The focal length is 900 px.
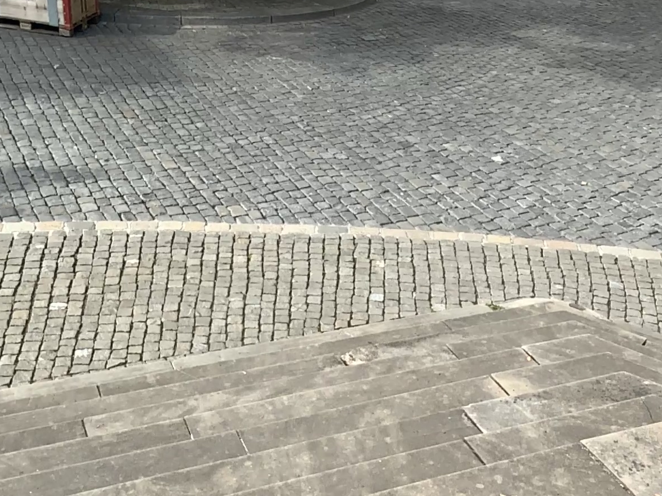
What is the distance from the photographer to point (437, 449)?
2924mm

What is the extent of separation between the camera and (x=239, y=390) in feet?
13.4

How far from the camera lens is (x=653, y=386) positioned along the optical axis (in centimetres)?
344

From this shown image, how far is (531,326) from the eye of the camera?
4.72 metres

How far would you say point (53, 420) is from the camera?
3.84 meters

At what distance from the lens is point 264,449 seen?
10.4ft

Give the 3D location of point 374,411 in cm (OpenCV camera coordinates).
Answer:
(17, 63, 346)

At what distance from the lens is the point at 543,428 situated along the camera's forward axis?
9.72 ft

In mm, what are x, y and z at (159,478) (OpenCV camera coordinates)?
(-566, 762, 2935)

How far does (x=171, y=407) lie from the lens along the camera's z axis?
3879 millimetres

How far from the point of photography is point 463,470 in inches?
108
